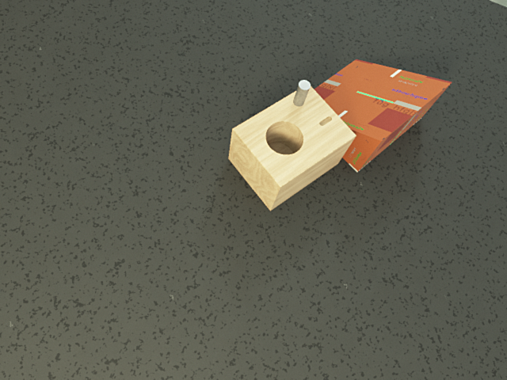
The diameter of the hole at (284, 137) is 1.3in.
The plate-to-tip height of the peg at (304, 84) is 1.0in.
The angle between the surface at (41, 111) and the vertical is 90 deg.
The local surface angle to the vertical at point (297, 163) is 90 deg.
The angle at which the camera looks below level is 66 deg.
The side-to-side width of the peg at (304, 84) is 0.4in.
